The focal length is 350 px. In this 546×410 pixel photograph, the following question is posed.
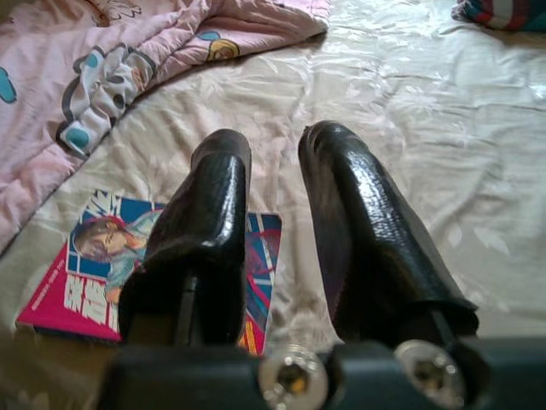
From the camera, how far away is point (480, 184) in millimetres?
441

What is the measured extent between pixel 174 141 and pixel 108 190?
4.39 inches

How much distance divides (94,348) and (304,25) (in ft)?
2.209

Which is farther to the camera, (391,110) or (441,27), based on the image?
(441,27)

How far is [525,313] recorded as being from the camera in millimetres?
318

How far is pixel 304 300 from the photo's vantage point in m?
0.318

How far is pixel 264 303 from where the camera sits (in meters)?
0.300

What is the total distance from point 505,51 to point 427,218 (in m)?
0.590

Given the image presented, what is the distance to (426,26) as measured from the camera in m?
0.817

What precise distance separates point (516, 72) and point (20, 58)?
861mm

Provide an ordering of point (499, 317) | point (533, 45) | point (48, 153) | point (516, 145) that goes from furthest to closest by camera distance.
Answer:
point (533, 45) → point (516, 145) → point (48, 153) → point (499, 317)

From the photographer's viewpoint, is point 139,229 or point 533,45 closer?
point 139,229

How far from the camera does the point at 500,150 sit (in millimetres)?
497

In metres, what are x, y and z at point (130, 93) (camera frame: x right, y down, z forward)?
(-0.202, -0.158, 0.493)

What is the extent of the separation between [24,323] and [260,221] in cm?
22.0

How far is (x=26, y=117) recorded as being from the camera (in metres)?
0.412

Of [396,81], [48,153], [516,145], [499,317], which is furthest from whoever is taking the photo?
[396,81]

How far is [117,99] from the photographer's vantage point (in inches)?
18.88

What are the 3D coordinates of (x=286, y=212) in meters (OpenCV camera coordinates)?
(0.019, 0.011, 0.389)

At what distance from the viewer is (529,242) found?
378mm

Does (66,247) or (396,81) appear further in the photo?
(396,81)

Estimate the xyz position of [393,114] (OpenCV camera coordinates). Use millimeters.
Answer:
(203, -143, 551)

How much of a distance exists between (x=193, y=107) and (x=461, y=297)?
501 millimetres
